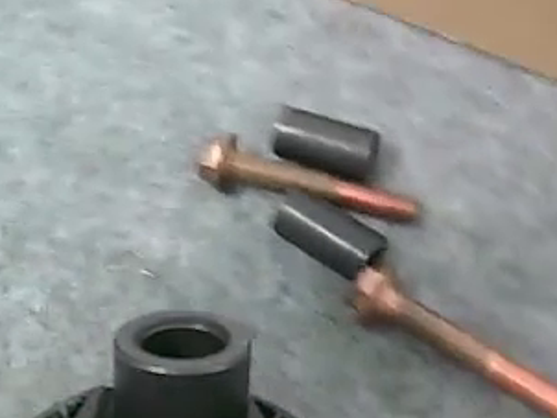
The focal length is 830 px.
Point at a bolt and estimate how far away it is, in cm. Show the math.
Position in the image: (229, 168)
Opposite edges: (201, 153), (390, 220)
Span in the image = √((390 - 201)² + (220 - 153)²) = 201 px
Real span ≈ 6.8 cm
Distance from the camera = focal length · real span / span in the image = 830 · 6.8 / 201 = 28.1 cm
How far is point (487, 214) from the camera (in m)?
0.28
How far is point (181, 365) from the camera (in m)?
0.12
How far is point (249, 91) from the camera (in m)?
0.32
